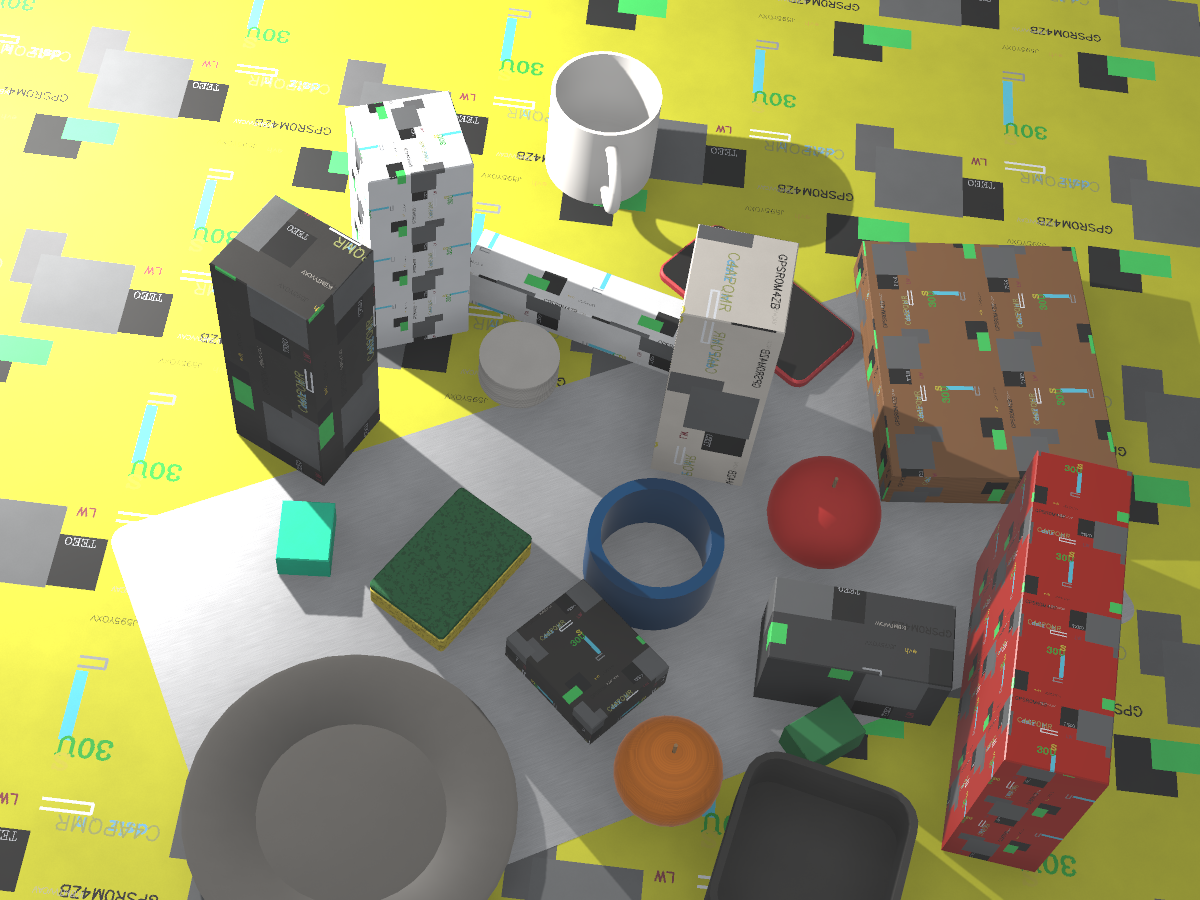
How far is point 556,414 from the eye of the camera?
1.37 metres

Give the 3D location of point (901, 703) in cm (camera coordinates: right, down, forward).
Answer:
(20.0, 16.8, 124.3)

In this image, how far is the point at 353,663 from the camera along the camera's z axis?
4.075 ft

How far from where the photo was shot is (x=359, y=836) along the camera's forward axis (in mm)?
1191

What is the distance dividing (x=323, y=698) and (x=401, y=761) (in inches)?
2.63

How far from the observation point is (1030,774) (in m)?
1.10

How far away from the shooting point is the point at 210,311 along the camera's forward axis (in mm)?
1396

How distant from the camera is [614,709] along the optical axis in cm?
122.4

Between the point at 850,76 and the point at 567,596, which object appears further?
the point at 850,76

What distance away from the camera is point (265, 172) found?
1468mm

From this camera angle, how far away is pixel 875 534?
1291mm

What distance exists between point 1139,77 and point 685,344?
0.61m

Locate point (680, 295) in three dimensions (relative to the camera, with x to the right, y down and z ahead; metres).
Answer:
(0.062, -0.119, 1.435)

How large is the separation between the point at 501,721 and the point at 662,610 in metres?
0.13

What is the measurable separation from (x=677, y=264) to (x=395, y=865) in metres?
0.52

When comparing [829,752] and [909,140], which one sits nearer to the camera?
[829,752]

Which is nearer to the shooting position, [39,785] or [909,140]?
[39,785]
